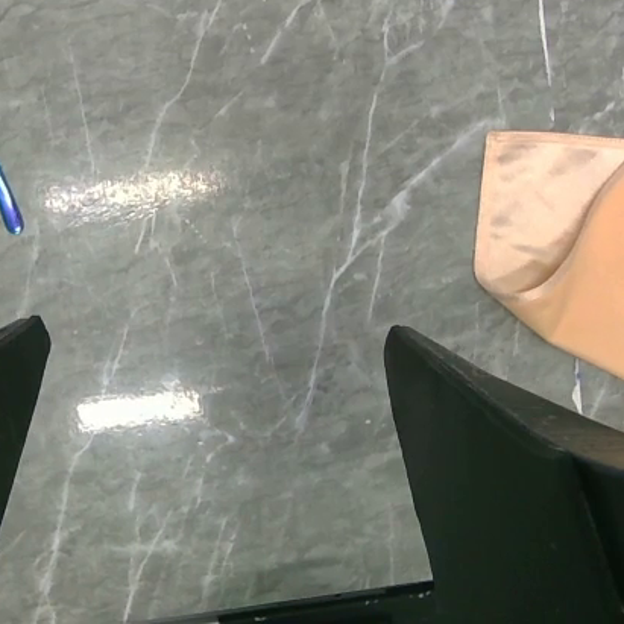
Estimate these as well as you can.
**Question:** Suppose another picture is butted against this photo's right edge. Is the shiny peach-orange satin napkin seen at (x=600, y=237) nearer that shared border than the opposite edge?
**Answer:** yes

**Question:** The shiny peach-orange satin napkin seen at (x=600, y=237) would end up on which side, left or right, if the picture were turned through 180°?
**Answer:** left

